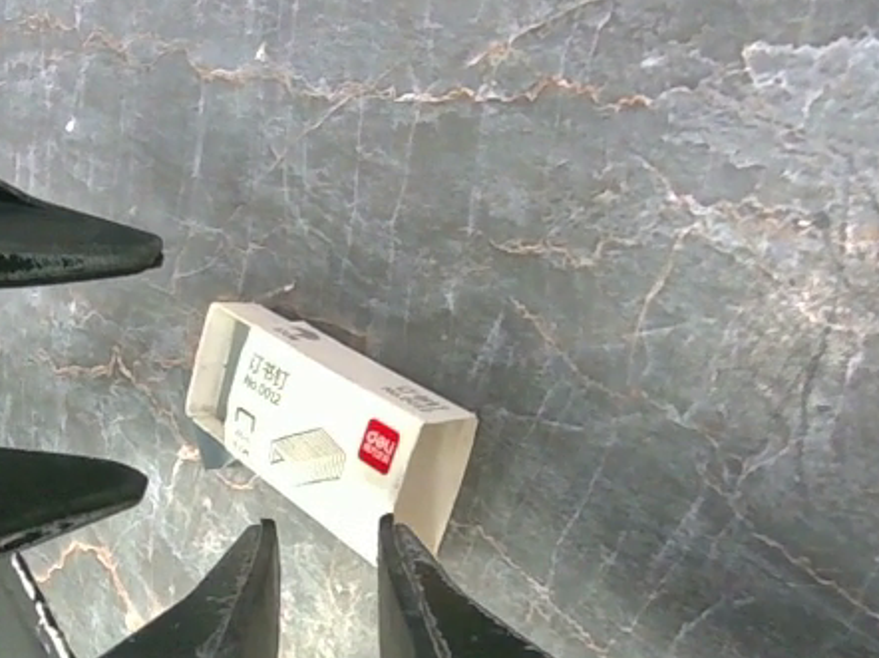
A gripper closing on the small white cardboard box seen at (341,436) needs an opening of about 3.2 centimeters.
